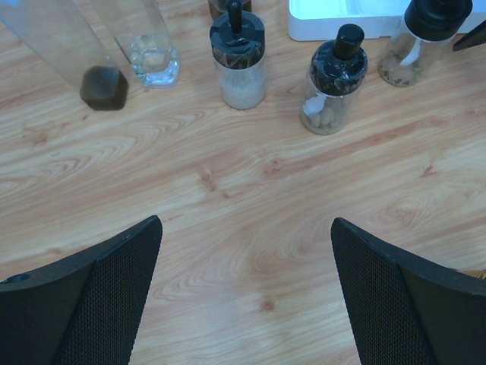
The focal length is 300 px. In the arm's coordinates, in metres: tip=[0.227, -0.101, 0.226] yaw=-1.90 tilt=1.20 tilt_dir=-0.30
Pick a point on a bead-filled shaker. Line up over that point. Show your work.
Bead-filled shaker: pixel (338, 68)
Where the gripper would land: (260, 261)
Error right in the image ≈ 0.083 m
Error up in the image ≈ 0.180 m
Image right, in the arm's axes = (cos(yaw), sin(yaw)) = (cos(-1.90), sin(-1.90)) = (-0.323, -0.946)
Image up, in the arm's axes = (-sin(yaw), cos(yaw)) = (0.946, -0.323)
Move = error right * image right + error up * image up = 0.083 * (-0.323, -0.946) + 0.180 * (0.946, -0.323) = (0.143, -0.137) m
Goal = tip + move = (0.227, -0.101) + (0.143, -0.137) = (0.370, -0.238) m
Distance to move = sqrt(0.143^2 + (-0.137)^2) = 0.198 m
Lined up already (within 0.02 m)? 0.198 >= 0.02, so no
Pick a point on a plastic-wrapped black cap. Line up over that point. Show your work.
Plastic-wrapped black cap: pixel (434, 20)
Where the gripper would land: (260, 261)
Error right in the image ≈ 0.193 m
Error up in the image ≈ 0.242 m
Image right, in the arm's axes = (cos(yaw), sin(yaw)) = (cos(-1.90), sin(-1.90)) = (-0.323, -0.946)
Image up, in the arm's axes = (-sin(yaw), cos(yaw)) = (0.946, -0.323)
Move = error right * image right + error up * image up = 0.193 * (-0.323, -0.946) + 0.242 * (0.946, -0.323) = (0.167, -0.261) m
Goal = tip + move = (0.227, -0.101) + (0.167, -0.261) = (0.394, -0.362) m
Distance to move = sqrt(0.167^2 + (-0.261)^2) = 0.310 m
Lined up already (within 0.02 m)? 0.310 >= 0.02, so no
